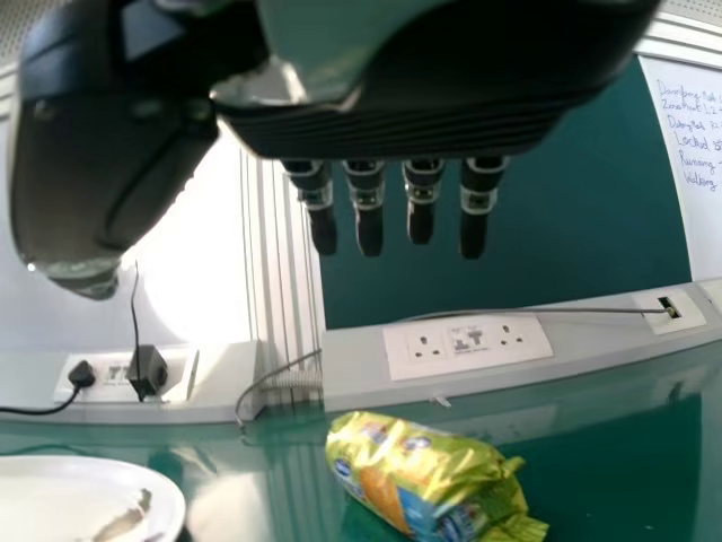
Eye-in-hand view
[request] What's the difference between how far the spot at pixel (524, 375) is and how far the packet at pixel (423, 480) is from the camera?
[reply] 33.8 cm
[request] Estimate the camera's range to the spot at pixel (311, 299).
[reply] 60.6 cm
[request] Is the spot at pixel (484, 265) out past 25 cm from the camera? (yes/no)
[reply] Yes
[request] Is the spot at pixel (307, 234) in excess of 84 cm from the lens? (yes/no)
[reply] No
